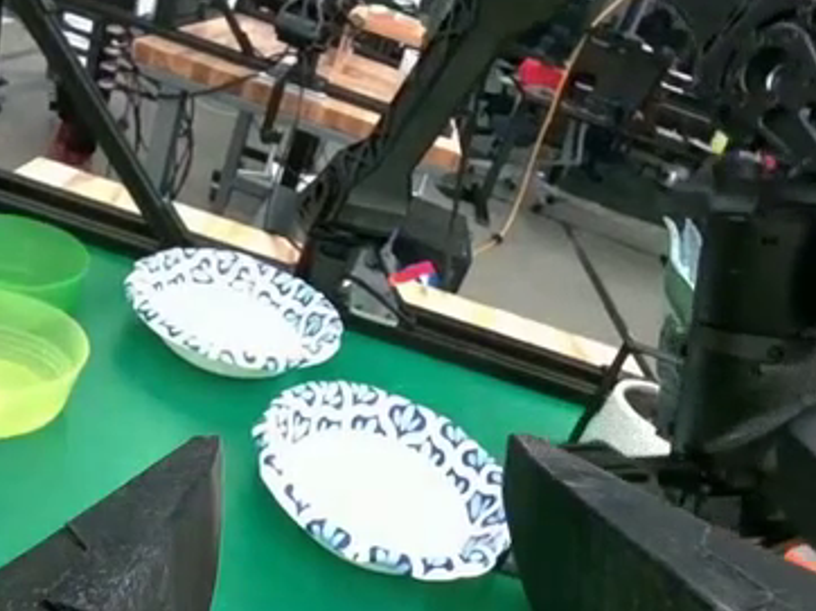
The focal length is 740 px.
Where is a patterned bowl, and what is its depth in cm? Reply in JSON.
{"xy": [237, 316], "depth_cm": 65.9}
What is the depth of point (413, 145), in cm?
60.2
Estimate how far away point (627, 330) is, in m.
3.11
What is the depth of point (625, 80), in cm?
356.1
